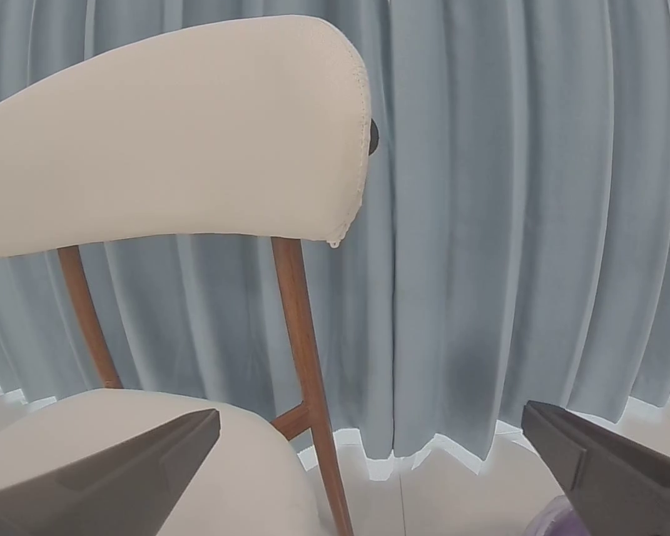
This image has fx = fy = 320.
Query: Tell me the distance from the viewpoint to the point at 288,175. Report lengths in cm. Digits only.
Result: 20.0
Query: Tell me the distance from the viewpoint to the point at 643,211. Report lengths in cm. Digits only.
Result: 48.9
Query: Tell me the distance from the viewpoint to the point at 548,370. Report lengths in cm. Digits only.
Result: 61.2
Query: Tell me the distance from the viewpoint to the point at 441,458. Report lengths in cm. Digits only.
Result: 68.6
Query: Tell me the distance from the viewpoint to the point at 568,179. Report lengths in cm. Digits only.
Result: 49.3
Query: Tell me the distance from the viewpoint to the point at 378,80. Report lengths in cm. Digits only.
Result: 45.1
